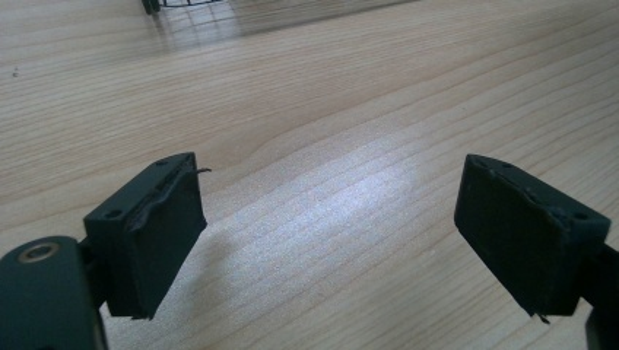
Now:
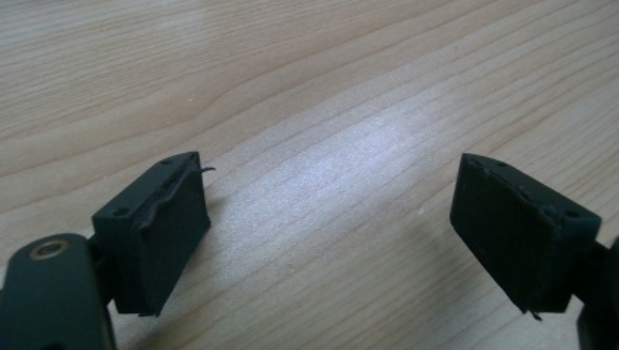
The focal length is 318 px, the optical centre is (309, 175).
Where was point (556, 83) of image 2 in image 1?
[552, 142]
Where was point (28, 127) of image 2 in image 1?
[106, 166]
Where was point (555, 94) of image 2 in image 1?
[551, 151]
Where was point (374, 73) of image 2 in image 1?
[393, 129]
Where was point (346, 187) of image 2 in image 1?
[368, 228]
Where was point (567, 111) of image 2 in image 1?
[562, 167]
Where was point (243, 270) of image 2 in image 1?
[280, 296]
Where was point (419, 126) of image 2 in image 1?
[431, 176]
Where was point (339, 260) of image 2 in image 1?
[361, 292]
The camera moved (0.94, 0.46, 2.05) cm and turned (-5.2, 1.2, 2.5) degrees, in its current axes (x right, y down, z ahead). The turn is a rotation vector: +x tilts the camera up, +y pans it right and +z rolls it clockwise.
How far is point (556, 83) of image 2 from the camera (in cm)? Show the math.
Same point in image 1: (552, 142)
Lens distortion: small
With the camera's turn undone = (552, 142) rotated by (5.2, -1.2, -2.5) degrees = (543, 103)
Disparity in y = 103 - 83 = 20 px
Pixels from centre = 103 - 175 = -72 px
Depth = (focal length × move down - pixels from centre × move ahead) / disparity = (318 × 0.46 - (-72) × 2.05) / 20 = (146.28 - (-147.6)) / 20 = 293.88 / 20 = 14.7 cm
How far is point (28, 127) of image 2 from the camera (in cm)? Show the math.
Same point in image 1: (106, 166)
Lens distortion: small
With the camera's turn undone = (106, 166) rotated by (5.2, -1.2, -2.5) degrees = (95, 146)
Disparity in x = 95 - 28 = 67 px
Pixels from centre = 95 - 309 = -214 px
Depth = (focal length × move right - pixels from centre × move ahead) / disparity = (318 × 0.94 - (-214) × 2.05) / 67 = (298.92 - (-438.7)) / 67 = 737.62 / 67 = 11.0 cm
